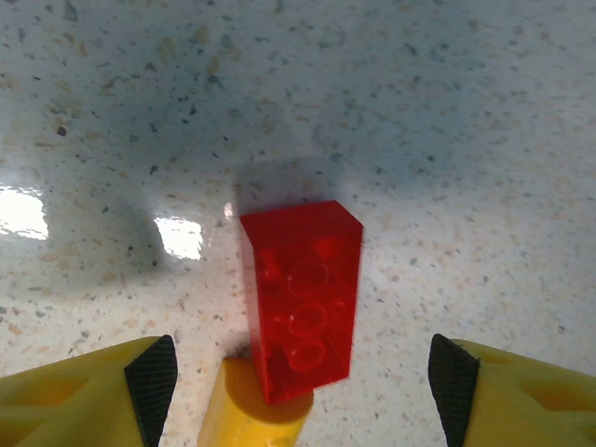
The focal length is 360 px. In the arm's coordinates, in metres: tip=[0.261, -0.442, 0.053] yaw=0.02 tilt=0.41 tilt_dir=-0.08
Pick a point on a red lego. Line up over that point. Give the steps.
Red lego: pixel (303, 298)
Going straight down, the gripper lands at: (281, 315)
Gap right in the picture ~ 0.007 m
Gap up in the picture ~ 0.005 m
Picture right, in the arm's axes = (cos(yaw), sin(yaw)) = (cos(0.02), sin(0.02)) = (1.000, 0.020)
Picture up, in the arm's axes = (-sin(yaw), cos(yaw)) = (-0.020, 1.000)
Move = gap right * picture right + gap up * picture up = 0.007 * (1.000, 0.020) + 0.005 * (-0.020, 1.000) = (0.007, 0.005) m
Target = tip + move = (0.261, -0.442) + (0.007, 0.005) = (0.268, -0.437) m
Length of the move = sqrt(0.007**2 + 0.005**2) = 0.009 m
Lined up before moving (within 0.02 m)? 0.009 < 0.02, so yes
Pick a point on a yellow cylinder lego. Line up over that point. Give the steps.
Yellow cylinder lego: pixel (261, 411)
Going straight down, the gripper lands at: (281, 315)
Gap right in the picture ~ -0.009 m
Gap up in the picture ~ -0.038 m
Picture right, in the arm's axes = (cos(yaw), sin(yaw)) = (cos(0.02), sin(0.02)) = (1.000, 0.020)
Picture up, in the arm's axes = (-sin(yaw), cos(yaw)) = (-0.020, 1.000)
Move = gap right * picture right + gap up * picture up = -0.009 * (1.000, 0.020) + (-0.038) * (-0.020, 1.000) = (-0.008, -0.038) m
Target = tip + move = (0.261, -0.442) + (-0.008, -0.038) = (0.253, -0.480) m
Length of the move = sqrt((-0.008)**2 + (-0.038)**2) = 0.039 m
Lined up before moving (within 0.02 m)? 0.039 >= 0.02, so no
